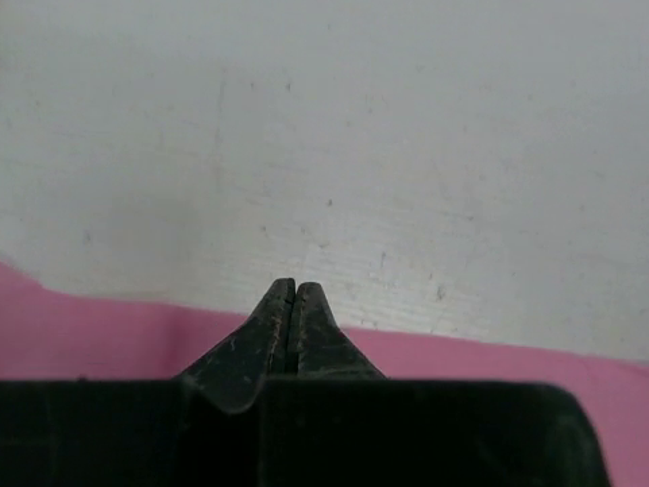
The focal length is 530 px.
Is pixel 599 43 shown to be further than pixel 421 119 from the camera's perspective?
Yes

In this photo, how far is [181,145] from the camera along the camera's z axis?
9.88 inches

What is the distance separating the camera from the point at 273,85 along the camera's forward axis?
0.863 feet

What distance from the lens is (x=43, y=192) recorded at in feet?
0.78

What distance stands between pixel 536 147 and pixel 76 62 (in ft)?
0.77

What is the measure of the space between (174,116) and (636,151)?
0.25m

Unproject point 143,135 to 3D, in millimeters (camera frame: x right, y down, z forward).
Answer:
(-86, -51, 249)

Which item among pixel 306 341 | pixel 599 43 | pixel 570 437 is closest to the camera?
pixel 570 437

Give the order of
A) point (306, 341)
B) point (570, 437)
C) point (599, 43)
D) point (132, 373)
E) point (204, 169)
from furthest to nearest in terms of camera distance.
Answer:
point (599, 43)
point (204, 169)
point (132, 373)
point (306, 341)
point (570, 437)

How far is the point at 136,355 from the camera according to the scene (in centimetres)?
23.1

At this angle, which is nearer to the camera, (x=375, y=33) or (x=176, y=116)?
(x=176, y=116)

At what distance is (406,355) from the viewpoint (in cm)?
25.1

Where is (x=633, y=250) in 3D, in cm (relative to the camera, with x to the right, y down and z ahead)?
(16.2, 0.3, 27.8)

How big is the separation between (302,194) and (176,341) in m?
0.09

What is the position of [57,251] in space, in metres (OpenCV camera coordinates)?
(-0.119, 0.004, 0.234)

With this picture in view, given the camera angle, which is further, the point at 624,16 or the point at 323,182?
the point at 624,16

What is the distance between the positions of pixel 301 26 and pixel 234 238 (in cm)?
11.6

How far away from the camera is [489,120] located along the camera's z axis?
278mm

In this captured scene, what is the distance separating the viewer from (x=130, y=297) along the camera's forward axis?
0.24 metres

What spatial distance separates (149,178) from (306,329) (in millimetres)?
168

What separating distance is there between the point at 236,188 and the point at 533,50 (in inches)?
7.10

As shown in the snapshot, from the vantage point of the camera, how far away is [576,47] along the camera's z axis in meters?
0.29

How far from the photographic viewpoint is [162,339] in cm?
23.4
